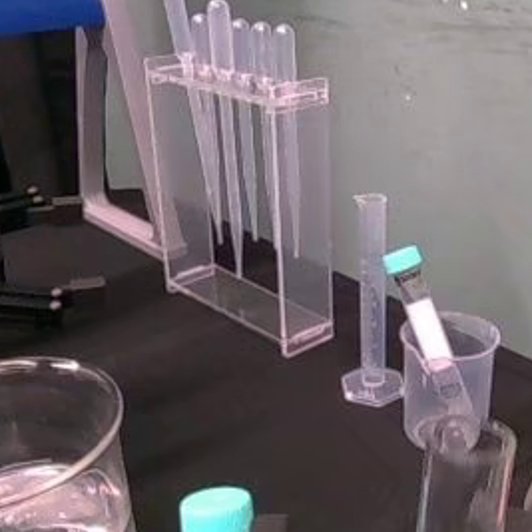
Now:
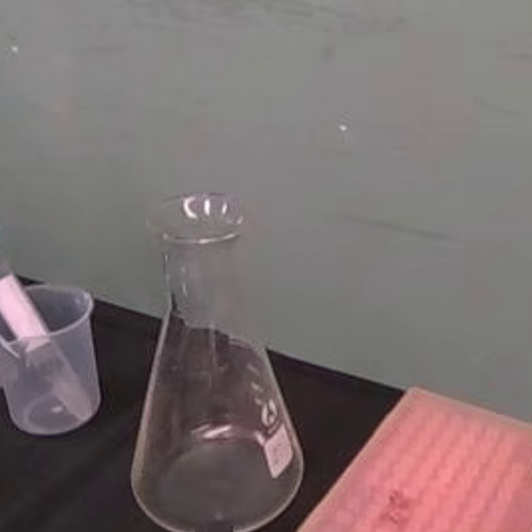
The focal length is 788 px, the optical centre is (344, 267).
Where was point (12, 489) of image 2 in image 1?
[405, 496]
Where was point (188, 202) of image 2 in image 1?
out of view
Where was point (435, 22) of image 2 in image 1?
out of view
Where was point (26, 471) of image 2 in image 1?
[417, 483]
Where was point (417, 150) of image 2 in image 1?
out of view
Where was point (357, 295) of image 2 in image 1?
out of view
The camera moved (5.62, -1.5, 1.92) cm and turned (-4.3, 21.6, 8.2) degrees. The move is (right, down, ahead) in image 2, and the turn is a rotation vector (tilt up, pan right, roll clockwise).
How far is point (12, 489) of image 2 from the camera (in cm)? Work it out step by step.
Same point in image 1: (405, 496)
Lens distortion: small
With the camera's turn undone = (405, 496) rotated by (4.3, -21.6, -8.2) degrees = (132, 450)
Parallax in x = 132 - 12 = 120 px
Pixels from centre = 132 - 344 = -212 px
Depth = (focal length * move right - pixels from centre * move ahead) / parallax = (788 * 5.62 - (-212) * 1.92) / 120 = (4428.56 - (-407.04)) / 120 = 4835.6 / 120 = 40.3 cm
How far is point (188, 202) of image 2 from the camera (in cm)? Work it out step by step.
Same point in image 1: out of view, so can't triangulate
Depth: about 33.9 cm
